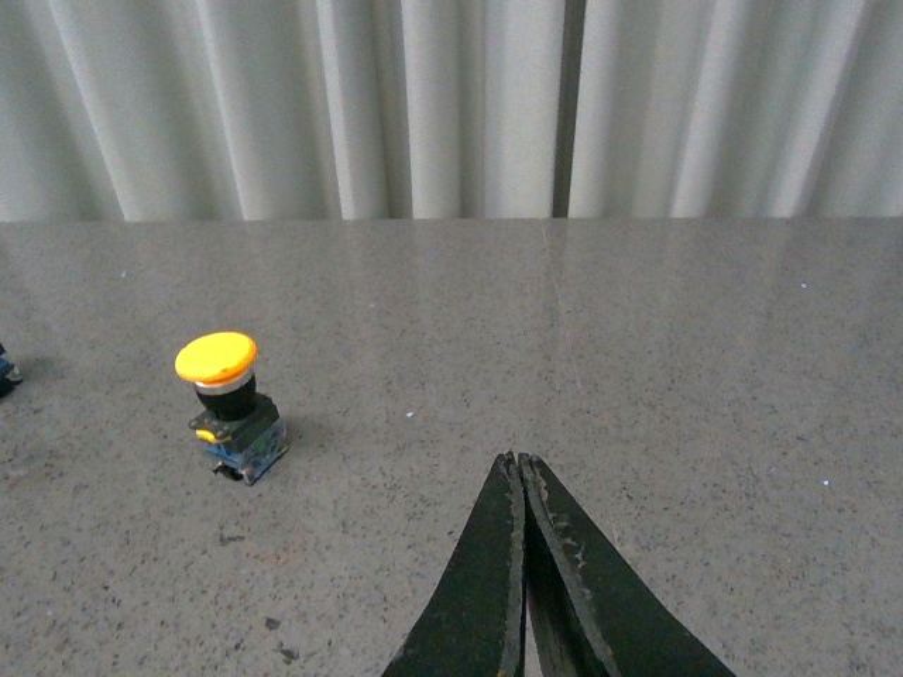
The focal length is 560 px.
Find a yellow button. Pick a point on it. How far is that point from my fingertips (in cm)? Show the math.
Where the fingertips would meet: at (495, 471), depth ≈ 10.0 cm
Yellow button: at (215, 358), depth ≈ 28.0 cm
Forward = object depth - fingertip depth = 28.0 - 10.0 = 18.0 cm
Right of the fingertips ≈ -12.6 cm
Down from the fingertips ≈ -1.6 cm
Total distance = √(forward² + right² + down²) = √(18.0² + (-12.6)² + (-1.6)²) = 22.0 cm
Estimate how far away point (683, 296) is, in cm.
48.7
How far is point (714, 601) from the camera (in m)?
0.248
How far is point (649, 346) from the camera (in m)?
0.422
